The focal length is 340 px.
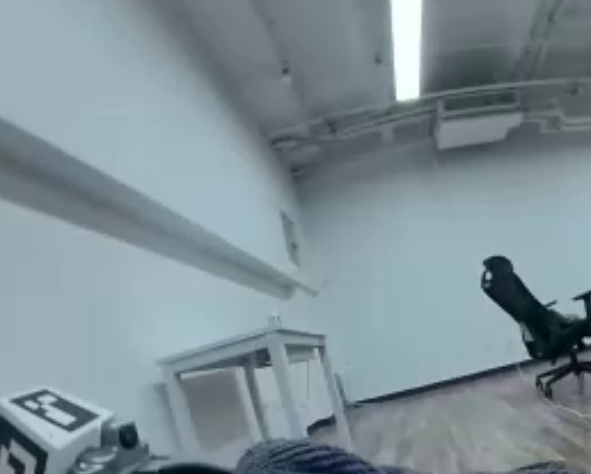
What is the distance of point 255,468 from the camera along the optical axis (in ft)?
0.286

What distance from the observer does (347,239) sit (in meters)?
3.973

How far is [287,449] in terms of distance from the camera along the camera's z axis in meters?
0.088

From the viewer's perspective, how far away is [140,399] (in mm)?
1364

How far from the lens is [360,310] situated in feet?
11.935

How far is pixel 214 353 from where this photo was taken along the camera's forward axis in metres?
1.402

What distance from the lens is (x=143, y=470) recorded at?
21.5 cm
